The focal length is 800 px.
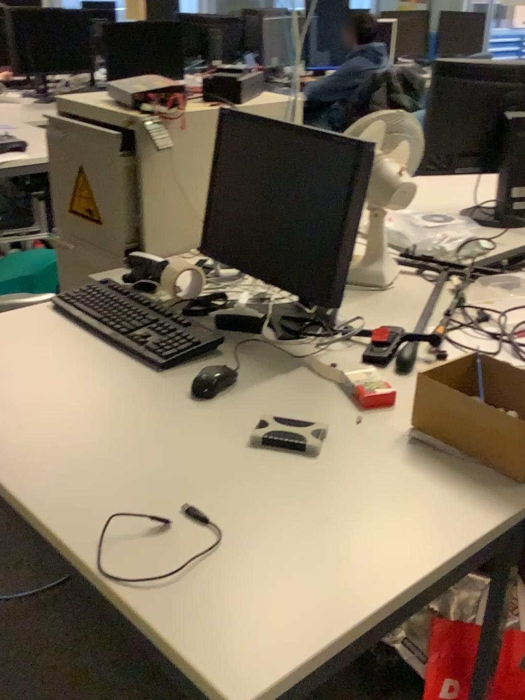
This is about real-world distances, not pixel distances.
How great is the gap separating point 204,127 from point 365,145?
1.56 ft

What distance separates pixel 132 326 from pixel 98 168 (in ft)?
2.00

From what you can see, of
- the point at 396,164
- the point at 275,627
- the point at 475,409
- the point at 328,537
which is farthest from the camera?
the point at 396,164

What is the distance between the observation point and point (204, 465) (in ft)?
4.21

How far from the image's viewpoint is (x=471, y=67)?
258cm

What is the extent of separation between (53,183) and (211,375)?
3.22 feet

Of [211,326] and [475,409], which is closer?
[475,409]

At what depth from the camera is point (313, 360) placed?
5.41ft

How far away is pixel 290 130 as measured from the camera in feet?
5.55

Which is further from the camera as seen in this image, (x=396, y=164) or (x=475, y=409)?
(x=396, y=164)

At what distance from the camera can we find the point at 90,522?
1140 millimetres

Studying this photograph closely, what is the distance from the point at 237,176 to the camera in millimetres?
1812

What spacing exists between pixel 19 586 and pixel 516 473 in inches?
53.4

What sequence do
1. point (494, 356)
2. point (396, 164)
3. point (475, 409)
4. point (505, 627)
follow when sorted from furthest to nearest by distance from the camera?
point (396, 164) > point (505, 627) > point (494, 356) > point (475, 409)

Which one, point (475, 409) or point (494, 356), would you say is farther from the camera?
point (494, 356)

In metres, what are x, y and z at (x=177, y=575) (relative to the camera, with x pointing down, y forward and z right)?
(0.30, 1.04, -0.11)

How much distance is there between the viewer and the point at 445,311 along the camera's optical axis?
1934mm

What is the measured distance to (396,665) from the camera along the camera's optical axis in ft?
5.83

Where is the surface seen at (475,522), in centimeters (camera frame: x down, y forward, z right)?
(25, 116, 31)

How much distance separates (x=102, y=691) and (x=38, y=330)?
0.81 metres

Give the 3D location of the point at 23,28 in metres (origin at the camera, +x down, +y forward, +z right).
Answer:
(-1.85, 4.66, -1.38)

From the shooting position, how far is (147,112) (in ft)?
7.07

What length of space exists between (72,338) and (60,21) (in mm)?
3601
